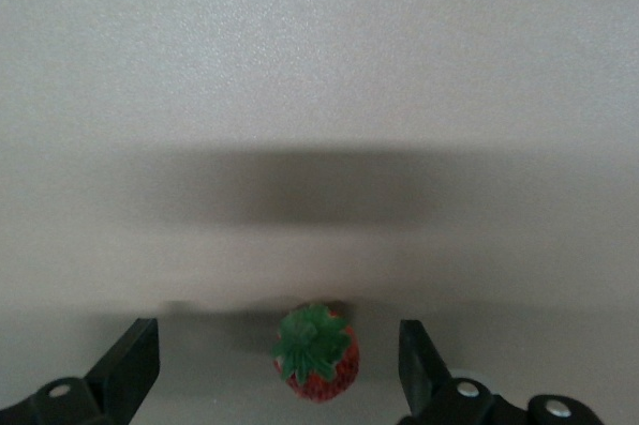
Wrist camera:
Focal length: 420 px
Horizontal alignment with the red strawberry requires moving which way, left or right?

right

